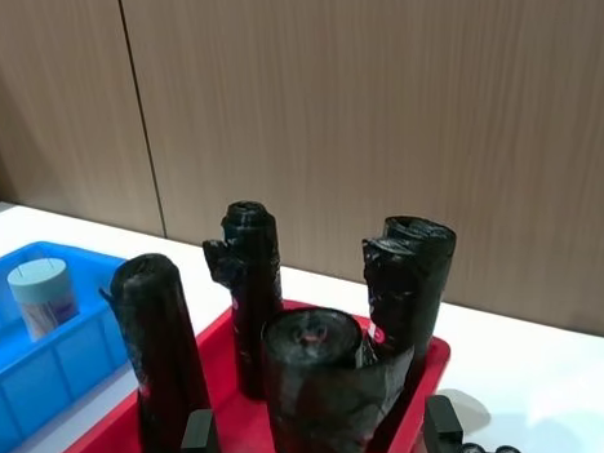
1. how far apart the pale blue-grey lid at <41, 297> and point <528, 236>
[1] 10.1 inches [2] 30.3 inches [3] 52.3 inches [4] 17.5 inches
[4]
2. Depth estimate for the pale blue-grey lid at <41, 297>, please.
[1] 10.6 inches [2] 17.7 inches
[2]
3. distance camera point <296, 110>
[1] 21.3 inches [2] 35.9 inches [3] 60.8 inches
[1]
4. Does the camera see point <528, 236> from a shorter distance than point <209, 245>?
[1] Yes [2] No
[2]
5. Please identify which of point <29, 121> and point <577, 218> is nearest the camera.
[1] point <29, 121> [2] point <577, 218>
[2]
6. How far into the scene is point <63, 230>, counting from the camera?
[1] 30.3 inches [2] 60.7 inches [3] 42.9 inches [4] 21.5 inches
[1]
